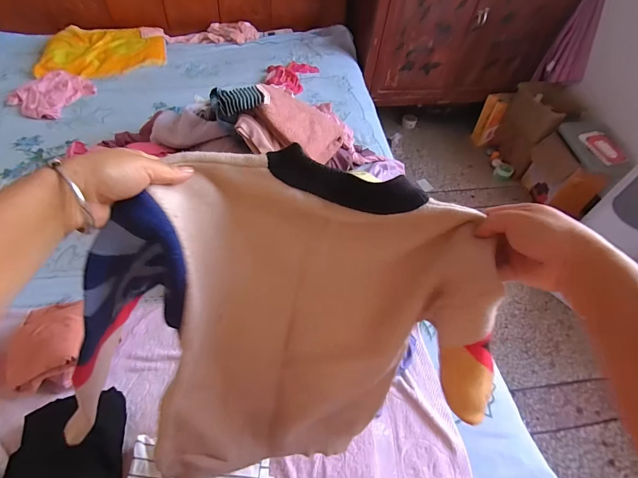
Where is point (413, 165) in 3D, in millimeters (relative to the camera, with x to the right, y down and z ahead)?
(598, -476, 2298)

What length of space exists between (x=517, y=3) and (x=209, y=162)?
2335mm

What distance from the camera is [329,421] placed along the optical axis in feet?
2.037

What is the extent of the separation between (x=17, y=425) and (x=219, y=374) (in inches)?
22.80

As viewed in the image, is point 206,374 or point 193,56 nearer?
point 206,374

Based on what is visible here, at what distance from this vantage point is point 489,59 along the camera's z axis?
218.1cm

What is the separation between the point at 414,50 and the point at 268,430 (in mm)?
2101

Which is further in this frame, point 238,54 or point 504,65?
point 504,65

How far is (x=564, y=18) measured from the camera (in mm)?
2075

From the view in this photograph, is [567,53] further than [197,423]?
Yes

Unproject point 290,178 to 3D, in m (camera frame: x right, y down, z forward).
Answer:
(-0.033, -0.068, 0.386)

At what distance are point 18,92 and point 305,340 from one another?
1.822 metres

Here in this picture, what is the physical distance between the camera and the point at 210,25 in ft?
6.563

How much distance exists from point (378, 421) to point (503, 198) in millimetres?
1719

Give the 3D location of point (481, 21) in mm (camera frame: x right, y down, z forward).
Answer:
(891, -1210, 1978)

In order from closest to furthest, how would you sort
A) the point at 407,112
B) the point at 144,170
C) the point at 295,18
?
the point at 144,170
the point at 295,18
the point at 407,112

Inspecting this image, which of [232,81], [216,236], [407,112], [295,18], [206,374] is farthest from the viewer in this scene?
[407,112]

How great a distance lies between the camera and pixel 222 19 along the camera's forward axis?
1.991m

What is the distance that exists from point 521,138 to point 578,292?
2239 mm

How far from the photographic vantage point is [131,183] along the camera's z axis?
0.953 ft

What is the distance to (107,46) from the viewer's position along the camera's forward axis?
5.955 ft

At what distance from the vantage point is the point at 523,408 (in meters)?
1.428

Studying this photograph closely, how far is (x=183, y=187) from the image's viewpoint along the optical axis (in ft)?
1.144
